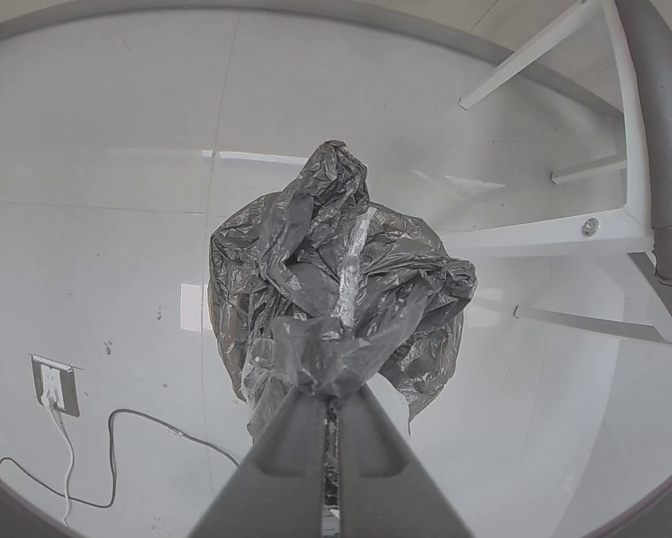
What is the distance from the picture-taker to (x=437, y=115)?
0.526 meters

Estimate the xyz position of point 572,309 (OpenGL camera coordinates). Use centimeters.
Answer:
(66.6, -13.8, -65.3)

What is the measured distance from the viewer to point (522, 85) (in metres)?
0.575

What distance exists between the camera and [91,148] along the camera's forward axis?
0.390 m

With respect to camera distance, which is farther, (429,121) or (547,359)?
(547,359)

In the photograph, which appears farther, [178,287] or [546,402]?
[546,402]

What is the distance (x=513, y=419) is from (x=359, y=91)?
0.877 m

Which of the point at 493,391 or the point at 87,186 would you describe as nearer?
the point at 87,186

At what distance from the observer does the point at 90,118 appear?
15.03 inches

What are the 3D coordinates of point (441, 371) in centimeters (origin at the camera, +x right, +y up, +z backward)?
(10.9, -10.8, -27.6)

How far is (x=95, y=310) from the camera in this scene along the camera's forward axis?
16.42 inches

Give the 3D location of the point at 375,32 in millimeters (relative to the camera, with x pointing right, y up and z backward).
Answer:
(96, 528, -485)

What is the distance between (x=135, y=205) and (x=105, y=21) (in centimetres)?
48.0

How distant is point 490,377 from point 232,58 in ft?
2.931

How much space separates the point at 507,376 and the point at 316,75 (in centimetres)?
81.0

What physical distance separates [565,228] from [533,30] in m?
0.514

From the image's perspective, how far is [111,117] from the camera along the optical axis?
392 millimetres

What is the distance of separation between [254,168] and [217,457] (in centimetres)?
56.6

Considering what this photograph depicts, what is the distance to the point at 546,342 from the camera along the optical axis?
63.2 centimetres

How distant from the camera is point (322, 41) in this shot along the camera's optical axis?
0.465m

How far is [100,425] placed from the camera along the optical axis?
0.427m
